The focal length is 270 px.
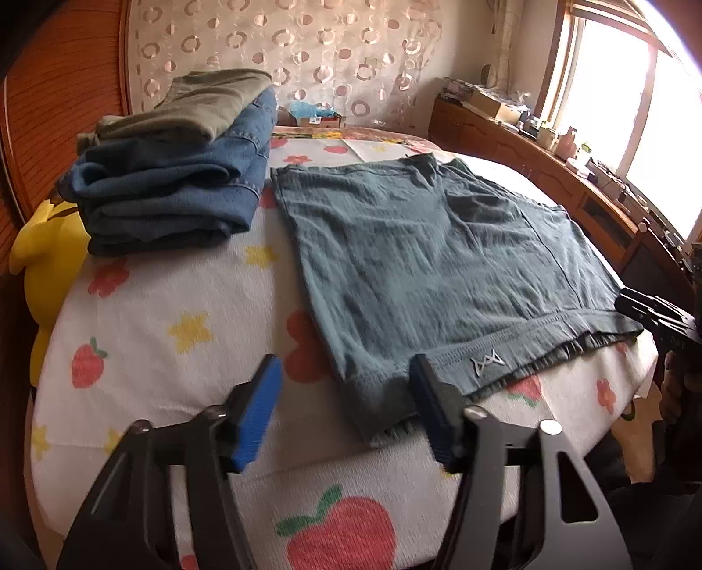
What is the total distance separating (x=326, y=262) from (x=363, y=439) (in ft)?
0.35

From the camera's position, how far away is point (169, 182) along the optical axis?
13.7 cm

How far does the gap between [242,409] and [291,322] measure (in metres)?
0.07

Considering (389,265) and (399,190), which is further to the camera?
(399,190)

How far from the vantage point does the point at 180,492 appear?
0.08 metres

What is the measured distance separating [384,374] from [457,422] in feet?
0.15

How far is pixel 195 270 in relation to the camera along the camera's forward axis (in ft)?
0.53

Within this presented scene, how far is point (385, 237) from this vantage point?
19.7 cm

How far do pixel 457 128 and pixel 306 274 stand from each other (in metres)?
2.04

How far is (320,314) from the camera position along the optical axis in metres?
0.14

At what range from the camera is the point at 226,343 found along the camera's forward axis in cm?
13.3

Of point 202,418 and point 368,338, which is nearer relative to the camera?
point 202,418

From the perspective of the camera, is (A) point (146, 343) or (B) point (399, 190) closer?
(A) point (146, 343)

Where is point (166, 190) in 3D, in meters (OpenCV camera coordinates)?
(-0.116, -0.068, 0.140)

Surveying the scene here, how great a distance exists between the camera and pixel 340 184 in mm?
238

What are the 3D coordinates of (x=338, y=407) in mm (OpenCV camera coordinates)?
(-2, 52, 120)

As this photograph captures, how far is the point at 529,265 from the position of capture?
21.1cm
